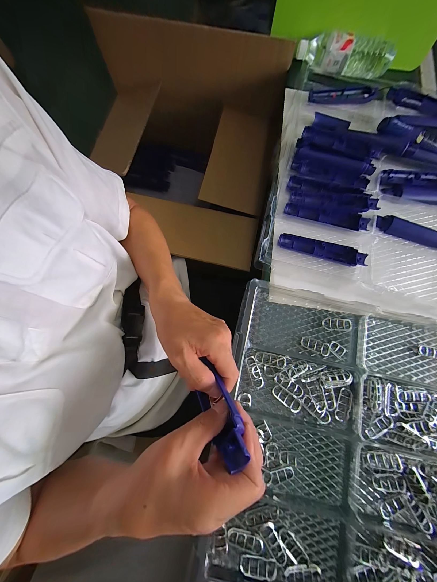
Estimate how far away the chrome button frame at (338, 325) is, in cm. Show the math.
Endpoints: (321, 323), (351, 326)
Real span ~ 5.6 cm
Apparent span = sqrt((351 - 321)**2 + (326 - 323)**2) = 30 px
Focal length ~ 200 px
Depth = focal length * real span / apparent span = 200 * 5.6 / 30 = 37.3 cm
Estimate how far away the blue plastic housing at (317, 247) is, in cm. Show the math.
Endpoints: (278, 239), (365, 260)
Real span ~ 17.7 cm
Apparent span = sqrt((365 - 278)**2 + (260 - 239)**2) = 89 px
Depth = focal length * real span / apparent span = 200 * 17.7 / 89 = 39.8 cm
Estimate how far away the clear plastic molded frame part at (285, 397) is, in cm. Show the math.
Endpoints: (273, 387), (301, 409)
Real span ~ 6.0 cm
Apparent span = sqrt((301 - 273)**2 + (409 - 387)**2) = 36 px
Depth = focal length * real span / apparent span = 200 * 6.0 / 36 = 33.3 cm
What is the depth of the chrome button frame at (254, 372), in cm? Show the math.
Endpoints: (250, 356), (259, 389)
Real span ~ 5.9 cm
Apparent span = sqrt((259 - 250)**2 + (389 - 356)**2) = 34 px
Depth = focal length * real span / apparent span = 200 * 5.9 / 34 = 34.7 cm
